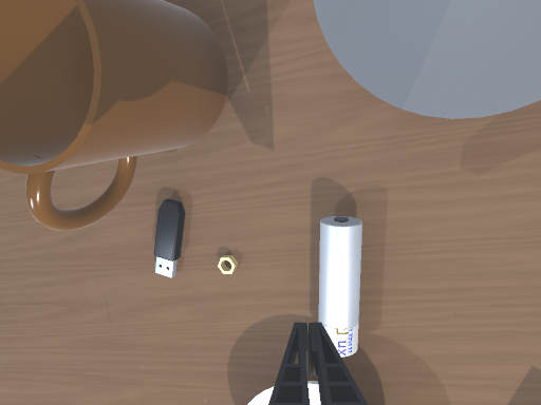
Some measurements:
Measured along the approach axis, the fingertips are short of the plug seen at (169,236) by 92 mm.
From the hand's current position, the battery seen at (340,281) is to the right.
Distance from the fingertips to the nut seen at (224,267): 98 mm.
